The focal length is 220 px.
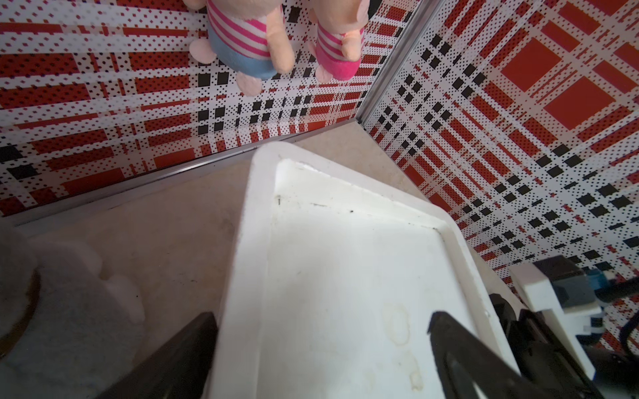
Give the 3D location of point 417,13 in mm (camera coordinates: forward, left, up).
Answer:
(550, -231, 424)

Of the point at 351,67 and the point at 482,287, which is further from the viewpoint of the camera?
the point at 351,67

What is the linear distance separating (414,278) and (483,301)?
0.059 m

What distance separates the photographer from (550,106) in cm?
47.7

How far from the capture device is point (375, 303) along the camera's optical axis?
0.143 metres

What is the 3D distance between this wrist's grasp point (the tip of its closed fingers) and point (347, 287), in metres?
0.045

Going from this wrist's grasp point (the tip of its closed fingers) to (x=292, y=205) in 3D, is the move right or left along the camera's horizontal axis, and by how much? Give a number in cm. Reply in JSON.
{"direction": "left", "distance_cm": 2.0}

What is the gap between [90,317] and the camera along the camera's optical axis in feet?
0.651

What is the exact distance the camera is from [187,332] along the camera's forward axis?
79 millimetres

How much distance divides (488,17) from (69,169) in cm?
81.7

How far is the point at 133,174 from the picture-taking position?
0.389 m

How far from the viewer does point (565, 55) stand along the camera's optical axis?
0.439m

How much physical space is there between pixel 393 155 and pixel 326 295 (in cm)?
71.4

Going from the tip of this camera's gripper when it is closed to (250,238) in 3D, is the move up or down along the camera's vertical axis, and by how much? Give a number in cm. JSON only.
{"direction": "up", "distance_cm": 3.4}

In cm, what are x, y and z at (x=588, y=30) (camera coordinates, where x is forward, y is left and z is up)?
(41.0, -48.8, 28.7)

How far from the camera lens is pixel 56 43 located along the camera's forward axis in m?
0.220

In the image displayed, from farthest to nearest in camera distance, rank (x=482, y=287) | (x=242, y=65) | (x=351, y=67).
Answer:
(x=351, y=67), (x=242, y=65), (x=482, y=287)

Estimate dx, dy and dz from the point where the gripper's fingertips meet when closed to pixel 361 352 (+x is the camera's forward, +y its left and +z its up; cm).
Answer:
(2.5, -2.1, -2.8)

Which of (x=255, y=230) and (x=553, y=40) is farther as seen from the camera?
(x=553, y=40)

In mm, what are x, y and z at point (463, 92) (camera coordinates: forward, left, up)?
(573, -358, 250)

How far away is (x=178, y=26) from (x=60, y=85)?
14.1cm

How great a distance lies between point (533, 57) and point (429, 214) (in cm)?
52.2

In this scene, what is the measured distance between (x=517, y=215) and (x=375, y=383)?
0.679 metres

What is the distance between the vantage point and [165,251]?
1.087ft

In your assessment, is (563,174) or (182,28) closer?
(182,28)

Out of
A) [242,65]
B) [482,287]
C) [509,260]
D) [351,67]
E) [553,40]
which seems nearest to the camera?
[482,287]

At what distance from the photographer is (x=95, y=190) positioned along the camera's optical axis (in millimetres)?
352
